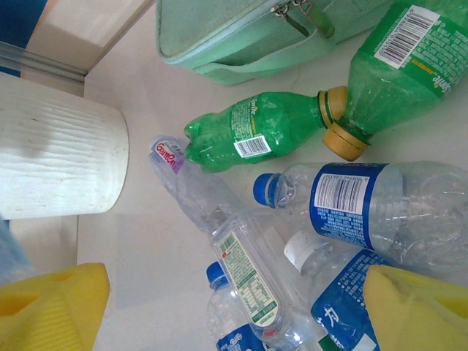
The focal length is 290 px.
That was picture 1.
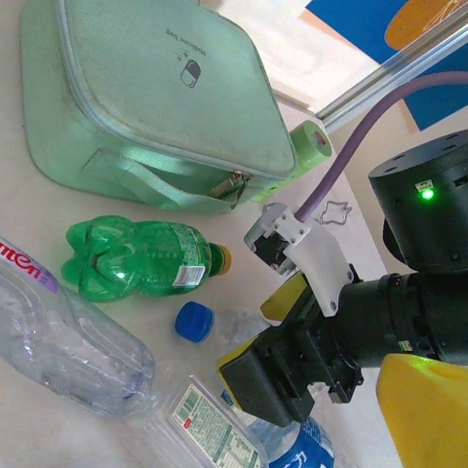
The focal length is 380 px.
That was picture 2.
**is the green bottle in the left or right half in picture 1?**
right

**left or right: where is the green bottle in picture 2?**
left

